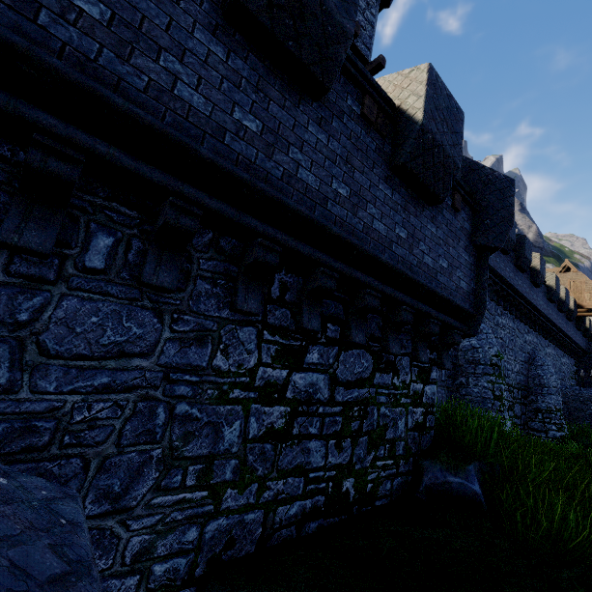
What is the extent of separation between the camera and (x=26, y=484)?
184 centimetres

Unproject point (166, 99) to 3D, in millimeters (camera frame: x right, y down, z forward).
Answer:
(-1156, -1752, 2779)

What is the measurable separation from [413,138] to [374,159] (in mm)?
704

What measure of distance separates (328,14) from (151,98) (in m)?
2.33

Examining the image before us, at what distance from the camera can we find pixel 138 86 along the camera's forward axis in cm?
264

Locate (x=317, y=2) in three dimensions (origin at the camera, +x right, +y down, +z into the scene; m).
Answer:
(0.23, -3.20, 3.39)

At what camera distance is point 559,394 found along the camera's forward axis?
19.0 meters

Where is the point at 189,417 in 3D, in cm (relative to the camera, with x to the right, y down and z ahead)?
(-111, 127, 323)

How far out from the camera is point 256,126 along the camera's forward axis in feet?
11.1

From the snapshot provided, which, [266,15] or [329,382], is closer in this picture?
[266,15]

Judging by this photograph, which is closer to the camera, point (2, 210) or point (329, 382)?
point (2, 210)

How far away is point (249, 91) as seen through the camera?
3.35 m

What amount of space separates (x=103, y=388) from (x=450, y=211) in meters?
6.56

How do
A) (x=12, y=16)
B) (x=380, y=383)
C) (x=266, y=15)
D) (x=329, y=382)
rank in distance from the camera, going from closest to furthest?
(x=12, y=16)
(x=266, y=15)
(x=329, y=382)
(x=380, y=383)

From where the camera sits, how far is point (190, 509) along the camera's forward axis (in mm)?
3182

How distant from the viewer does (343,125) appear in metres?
4.31

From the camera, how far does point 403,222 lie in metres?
5.16

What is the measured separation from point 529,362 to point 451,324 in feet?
61.5

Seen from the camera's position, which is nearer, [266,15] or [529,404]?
[266,15]

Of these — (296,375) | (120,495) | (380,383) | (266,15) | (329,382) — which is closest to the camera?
(120,495)

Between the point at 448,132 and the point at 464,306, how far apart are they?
3309 millimetres

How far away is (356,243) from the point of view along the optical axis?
4258 millimetres

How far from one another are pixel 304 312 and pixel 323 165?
75.8 inches
